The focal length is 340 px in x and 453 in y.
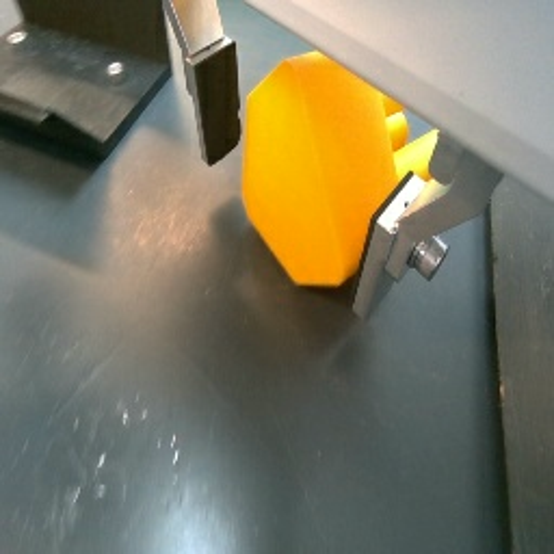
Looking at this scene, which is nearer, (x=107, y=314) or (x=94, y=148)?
(x=107, y=314)

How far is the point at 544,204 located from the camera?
15.2cm

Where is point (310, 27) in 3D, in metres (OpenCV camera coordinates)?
(0.009, -0.044, 0.078)

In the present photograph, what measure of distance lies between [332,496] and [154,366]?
75 millimetres

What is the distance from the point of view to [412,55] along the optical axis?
0.210 ft

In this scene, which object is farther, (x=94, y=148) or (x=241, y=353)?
(x=94, y=148)

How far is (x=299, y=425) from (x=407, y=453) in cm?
4.0

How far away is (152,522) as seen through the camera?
0.108 meters

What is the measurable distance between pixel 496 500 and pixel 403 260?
71 millimetres

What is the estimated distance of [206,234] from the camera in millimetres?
166

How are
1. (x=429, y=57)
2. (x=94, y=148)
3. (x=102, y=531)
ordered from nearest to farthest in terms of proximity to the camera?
(x=429, y=57) → (x=102, y=531) → (x=94, y=148)

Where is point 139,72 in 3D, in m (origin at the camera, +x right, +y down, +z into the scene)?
(-0.086, -0.101, 0.220)

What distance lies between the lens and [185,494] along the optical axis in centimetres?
11.2

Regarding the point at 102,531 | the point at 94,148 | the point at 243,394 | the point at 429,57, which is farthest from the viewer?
the point at 94,148

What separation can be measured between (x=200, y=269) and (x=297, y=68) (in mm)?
78

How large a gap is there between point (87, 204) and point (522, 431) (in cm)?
20.0

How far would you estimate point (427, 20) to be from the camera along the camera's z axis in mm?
60

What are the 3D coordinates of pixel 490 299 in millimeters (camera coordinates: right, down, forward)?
(102, 8, 156)

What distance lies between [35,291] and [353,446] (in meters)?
0.141

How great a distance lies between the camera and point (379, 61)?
0.069 meters

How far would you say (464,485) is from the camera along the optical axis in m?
0.117

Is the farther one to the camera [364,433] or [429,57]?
[364,433]

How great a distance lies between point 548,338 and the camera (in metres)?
0.123
